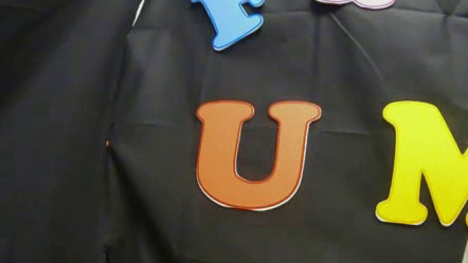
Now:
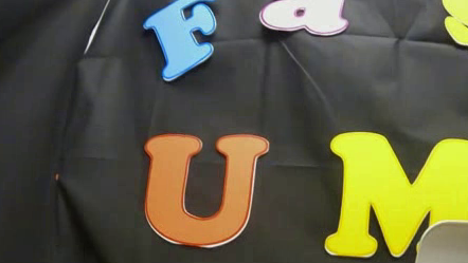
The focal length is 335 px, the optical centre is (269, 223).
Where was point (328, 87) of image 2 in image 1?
[379, 57]
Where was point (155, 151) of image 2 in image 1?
[206, 117]
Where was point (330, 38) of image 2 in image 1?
[379, 12]
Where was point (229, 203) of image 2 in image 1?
[281, 167]
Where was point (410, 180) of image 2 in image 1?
[461, 150]
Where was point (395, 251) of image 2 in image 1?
[445, 220]
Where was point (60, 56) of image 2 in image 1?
[109, 28]
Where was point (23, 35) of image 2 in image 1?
[69, 8]
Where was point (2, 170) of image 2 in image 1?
[52, 136]
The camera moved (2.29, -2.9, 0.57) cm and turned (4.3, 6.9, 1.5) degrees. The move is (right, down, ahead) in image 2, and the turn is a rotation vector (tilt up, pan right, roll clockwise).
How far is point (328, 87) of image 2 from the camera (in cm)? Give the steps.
Same point in image 1: (379, 57)
Lens distortion: too large to triangulate
Depth ≈ 65.2 cm
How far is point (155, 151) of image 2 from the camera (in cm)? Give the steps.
Same point in image 1: (206, 117)
Lens distortion: too large to triangulate
Depth ≈ 70.7 cm
